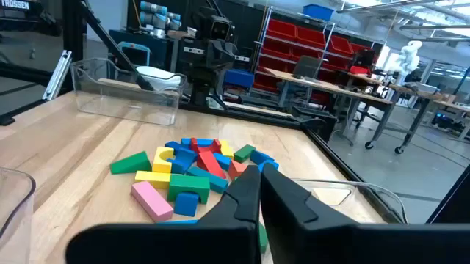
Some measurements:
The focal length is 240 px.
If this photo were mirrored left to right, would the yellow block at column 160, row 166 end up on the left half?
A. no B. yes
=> A. no
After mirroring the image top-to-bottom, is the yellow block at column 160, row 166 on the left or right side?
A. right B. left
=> B. left
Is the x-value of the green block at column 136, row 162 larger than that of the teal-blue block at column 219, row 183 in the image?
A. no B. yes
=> A. no
